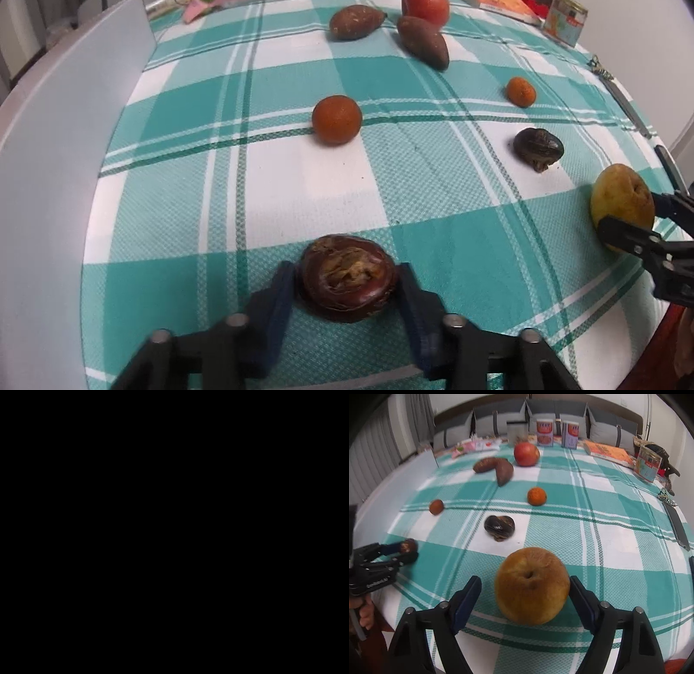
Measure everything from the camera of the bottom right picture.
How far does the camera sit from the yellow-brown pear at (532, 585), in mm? It's 87 millimetres away.
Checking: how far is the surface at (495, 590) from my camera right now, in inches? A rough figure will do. The surface at (495, 590) sits about 4 inches away.
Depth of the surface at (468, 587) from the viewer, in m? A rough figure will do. Around 0.09 metres.
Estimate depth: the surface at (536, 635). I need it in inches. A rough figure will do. The camera is 4 inches from the surface at (536, 635).
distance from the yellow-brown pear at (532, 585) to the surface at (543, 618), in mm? Looks like 27 millimetres.
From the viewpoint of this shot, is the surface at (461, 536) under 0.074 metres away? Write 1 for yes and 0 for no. 0
